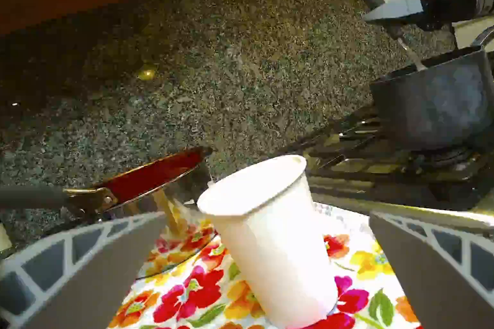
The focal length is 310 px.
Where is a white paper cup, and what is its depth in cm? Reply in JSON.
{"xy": [269, 240], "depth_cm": 18.9}
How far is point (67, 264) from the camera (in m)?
0.073
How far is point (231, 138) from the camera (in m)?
0.726
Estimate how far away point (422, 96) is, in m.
0.335
